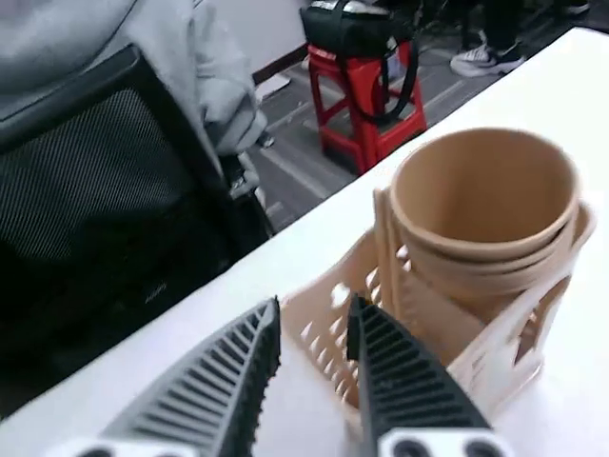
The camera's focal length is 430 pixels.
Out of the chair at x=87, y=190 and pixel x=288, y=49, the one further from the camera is pixel x=288, y=49.
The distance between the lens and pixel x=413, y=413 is 0.08m.
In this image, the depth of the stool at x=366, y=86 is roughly 1.36m.
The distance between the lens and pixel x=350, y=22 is 1.24m.
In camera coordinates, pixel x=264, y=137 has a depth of 1.89m.
